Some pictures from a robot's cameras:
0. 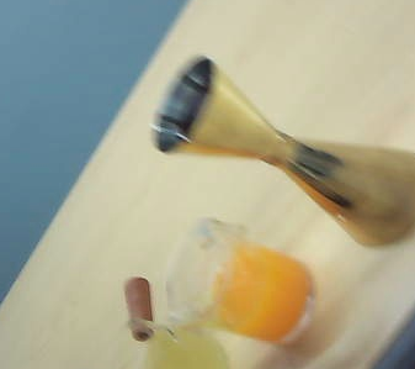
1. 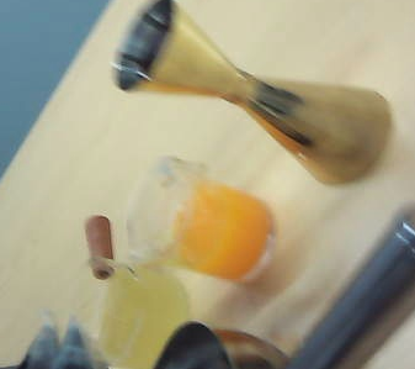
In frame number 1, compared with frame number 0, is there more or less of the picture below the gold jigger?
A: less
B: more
B: more
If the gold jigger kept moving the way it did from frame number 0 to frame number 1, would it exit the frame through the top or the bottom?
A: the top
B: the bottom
A: the top
